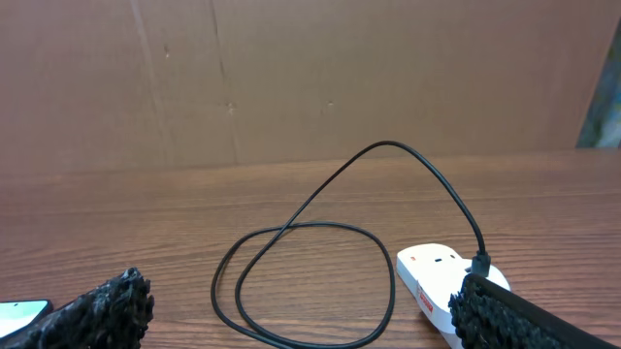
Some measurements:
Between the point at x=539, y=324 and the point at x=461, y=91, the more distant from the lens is the point at x=461, y=91.
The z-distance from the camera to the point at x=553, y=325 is 6.3 cm.
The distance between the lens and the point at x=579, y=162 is 55.6 cm.
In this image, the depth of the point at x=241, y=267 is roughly 37.3 cm.
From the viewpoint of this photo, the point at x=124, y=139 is 64.1 cm away.
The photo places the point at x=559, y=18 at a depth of 51.9 cm.
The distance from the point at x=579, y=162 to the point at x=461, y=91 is 24.2 cm.
